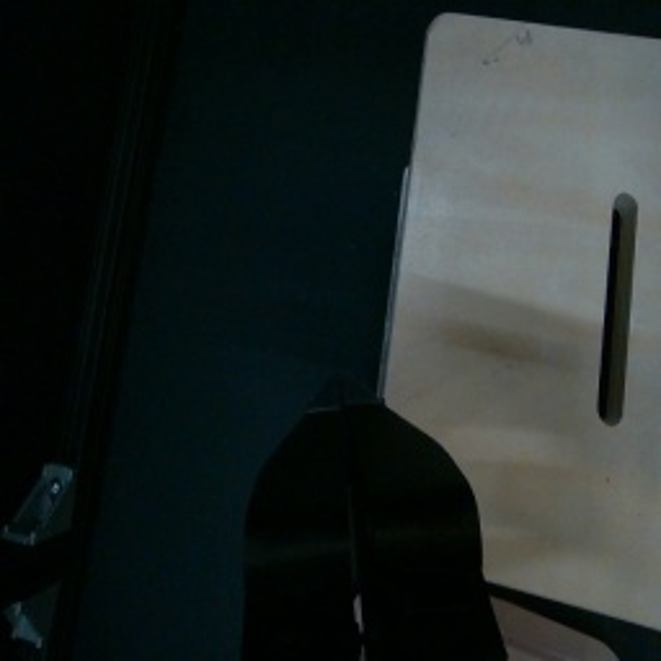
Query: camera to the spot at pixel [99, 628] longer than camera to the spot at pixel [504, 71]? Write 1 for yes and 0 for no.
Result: 1
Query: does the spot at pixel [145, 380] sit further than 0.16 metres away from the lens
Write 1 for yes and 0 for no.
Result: 1
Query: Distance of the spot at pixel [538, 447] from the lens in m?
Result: 0.146
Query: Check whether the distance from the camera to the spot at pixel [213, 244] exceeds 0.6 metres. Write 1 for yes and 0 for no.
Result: 0
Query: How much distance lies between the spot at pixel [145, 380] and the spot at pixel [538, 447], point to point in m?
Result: 0.223
